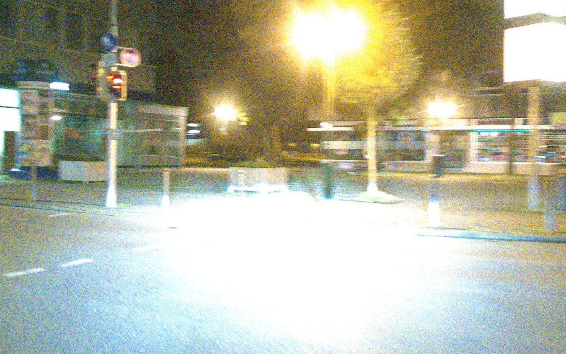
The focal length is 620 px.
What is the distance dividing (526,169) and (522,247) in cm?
2857

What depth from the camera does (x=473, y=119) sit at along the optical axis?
37722mm

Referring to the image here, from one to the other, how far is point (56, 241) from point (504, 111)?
31.3 meters

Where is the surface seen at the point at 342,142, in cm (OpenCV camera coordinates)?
(408, -224, 4236)

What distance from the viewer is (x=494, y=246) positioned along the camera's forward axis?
968cm

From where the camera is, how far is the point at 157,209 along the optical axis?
44.0 ft

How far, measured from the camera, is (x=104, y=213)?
513 inches

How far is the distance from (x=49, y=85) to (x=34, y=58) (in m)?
4.49

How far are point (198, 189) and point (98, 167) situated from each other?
4.42 metres

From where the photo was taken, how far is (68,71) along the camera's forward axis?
27997 mm

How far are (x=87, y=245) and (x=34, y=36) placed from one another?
20716 mm

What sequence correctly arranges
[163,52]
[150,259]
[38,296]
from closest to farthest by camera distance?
[38,296] < [150,259] < [163,52]

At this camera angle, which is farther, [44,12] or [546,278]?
[44,12]

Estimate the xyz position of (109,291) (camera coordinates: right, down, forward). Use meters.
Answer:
(-1.80, 1.13, 6.53)

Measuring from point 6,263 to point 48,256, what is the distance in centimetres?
75

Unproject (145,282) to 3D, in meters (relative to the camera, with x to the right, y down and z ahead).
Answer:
(-1.53, 1.12, 7.00)

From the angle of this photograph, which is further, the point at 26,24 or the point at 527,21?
the point at 26,24

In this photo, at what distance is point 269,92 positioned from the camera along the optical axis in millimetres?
36021

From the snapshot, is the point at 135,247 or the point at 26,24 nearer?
the point at 135,247

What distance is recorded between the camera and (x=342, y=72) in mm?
16675

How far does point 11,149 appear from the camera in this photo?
26.3 m

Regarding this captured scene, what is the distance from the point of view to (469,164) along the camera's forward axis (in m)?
37.9

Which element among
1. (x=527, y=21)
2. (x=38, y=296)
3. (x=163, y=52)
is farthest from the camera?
(x=163, y=52)
